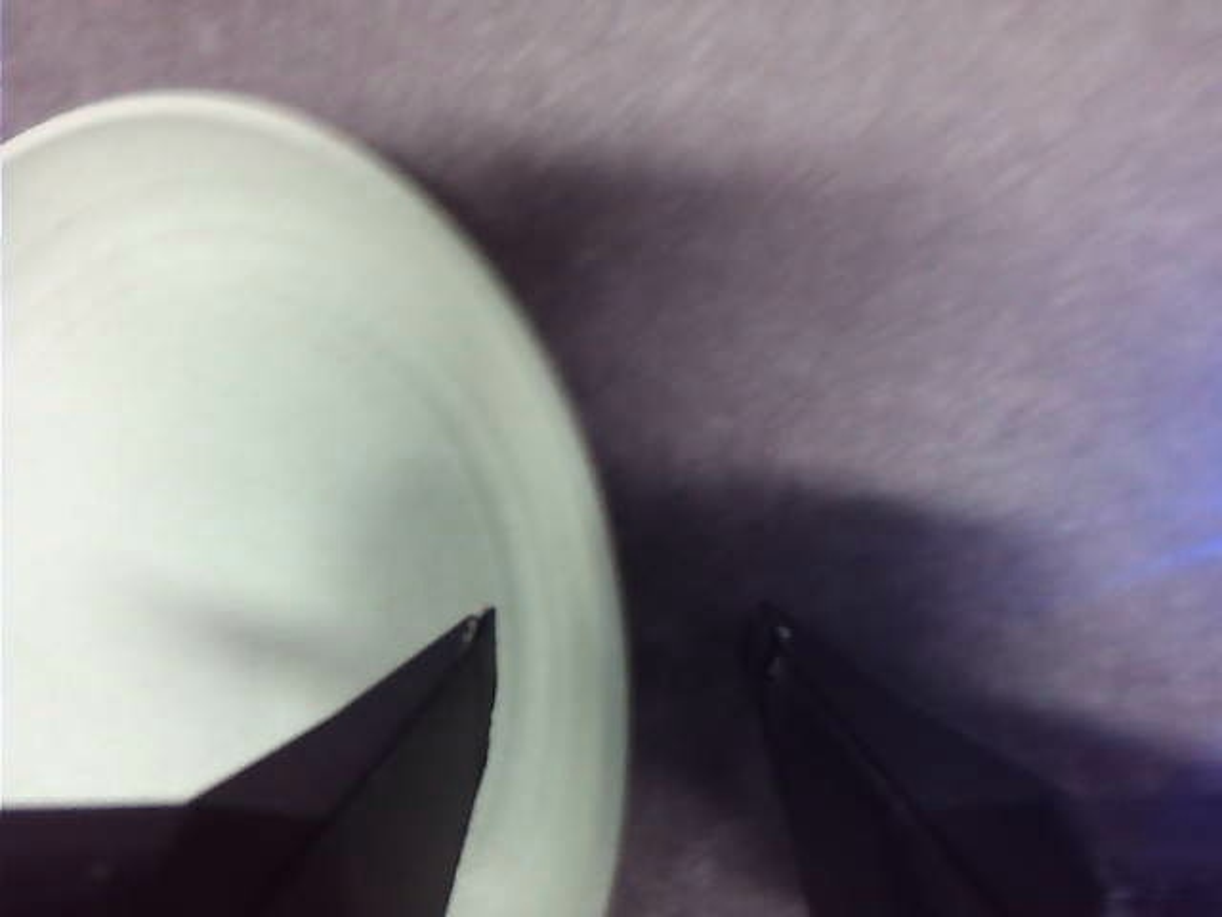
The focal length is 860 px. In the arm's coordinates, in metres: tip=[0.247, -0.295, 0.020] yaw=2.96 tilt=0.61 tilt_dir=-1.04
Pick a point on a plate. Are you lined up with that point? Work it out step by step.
Plate: pixel (251, 442)
Spot straight below the gripper: (646, 629)
Gap right in the picture ≈ -0.077 m
Gap up in the picture ≈ 0.034 m
Picture right, in the arm's axes = (cos(yaw), sin(yaw)) = (cos(2.96), sin(2.96)) = (-0.984, 0.181)
Picture up, in the arm's axes = (-sin(yaw), cos(yaw)) = (-0.181, -0.984)
Move = gap right × picture right + gap up × picture up = -0.077 × (-0.984, 0.181) + 0.034 × (-0.181, -0.984) = (0.070, -0.047) m
Target = tip + move = (0.247, -0.295) + (0.070, -0.047) = (0.317, -0.342) m
Length of the move = √(0.070² + (-0.047)²) = 0.084 m
Lined up (within 0.02 m)? 0.084 ≥ 0.02, so no
